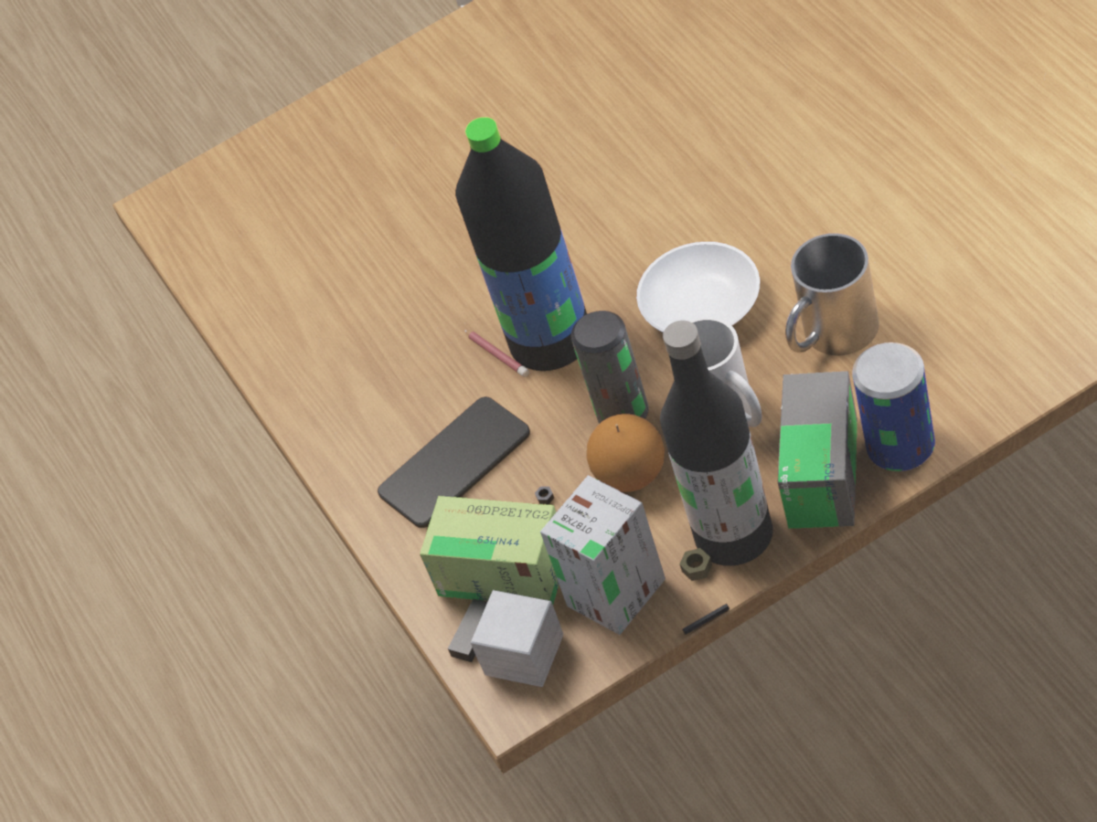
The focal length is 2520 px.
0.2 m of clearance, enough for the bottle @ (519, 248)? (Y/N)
Y

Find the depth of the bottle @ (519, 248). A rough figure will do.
approx. 2.4 m

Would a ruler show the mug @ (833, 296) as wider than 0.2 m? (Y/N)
N

